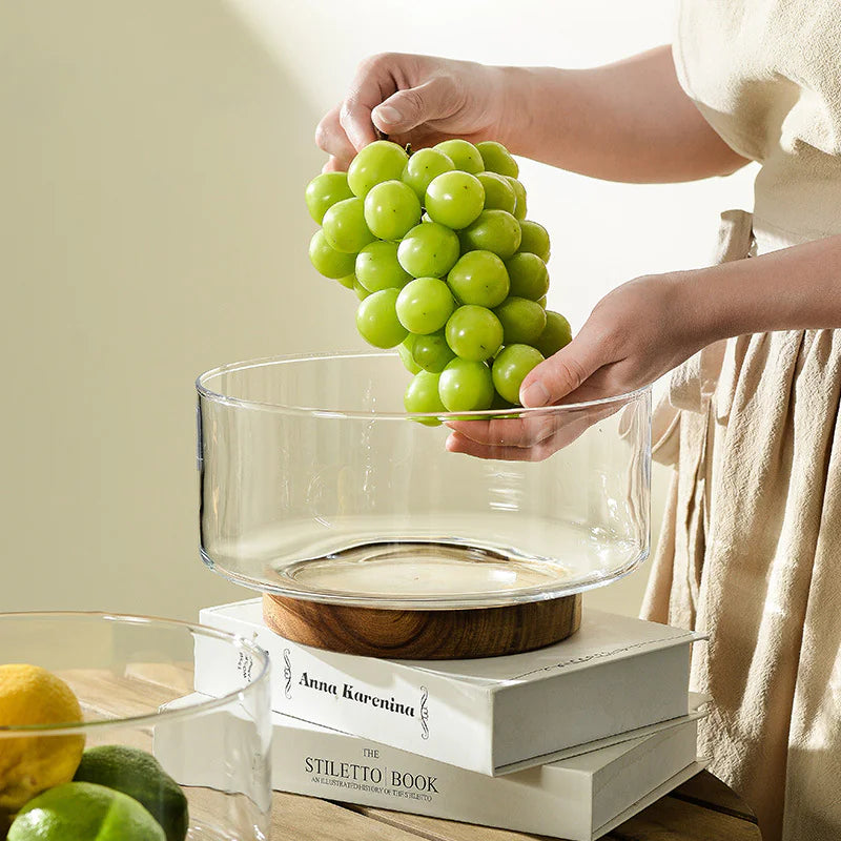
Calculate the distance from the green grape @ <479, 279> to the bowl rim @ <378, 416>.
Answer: 4.5 in
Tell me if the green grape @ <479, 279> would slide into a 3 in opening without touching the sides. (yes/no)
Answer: yes
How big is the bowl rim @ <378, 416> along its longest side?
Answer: 9.6 in
